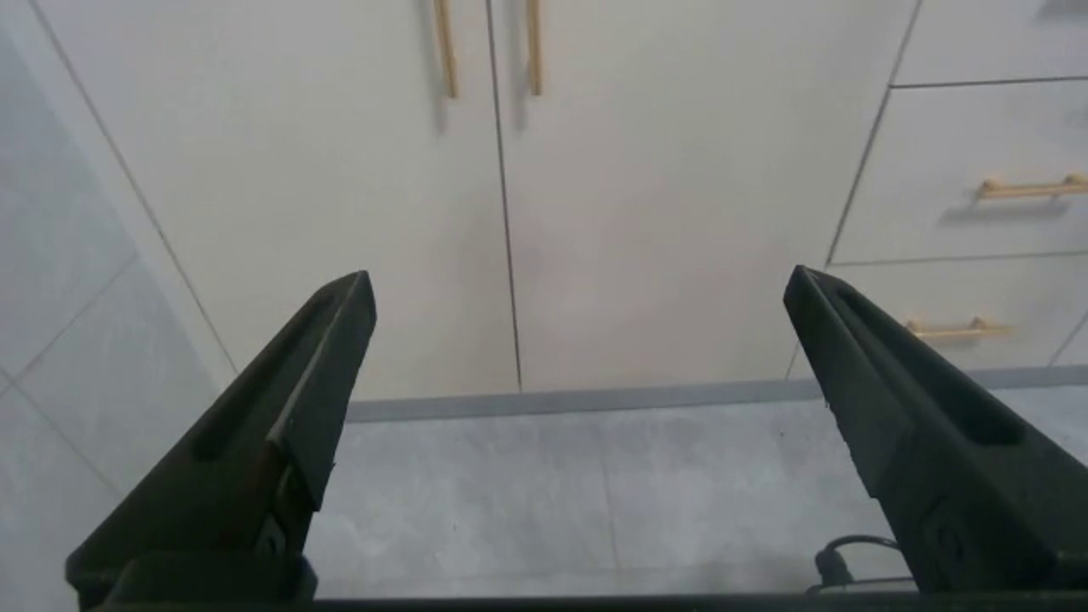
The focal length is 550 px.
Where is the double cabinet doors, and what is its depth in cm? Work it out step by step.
Position in the image: (682, 170)
Endpoints: (143, 198), (847, 198)
Apparent size = 847 - 143 = 704 px
True size: about 78.3 cm
Distance = focal length * true size / apparent size = 550 * 78.3 / 704 = 61.2 cm
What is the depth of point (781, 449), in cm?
86.3
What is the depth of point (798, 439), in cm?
87.4
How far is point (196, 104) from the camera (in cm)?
53.2
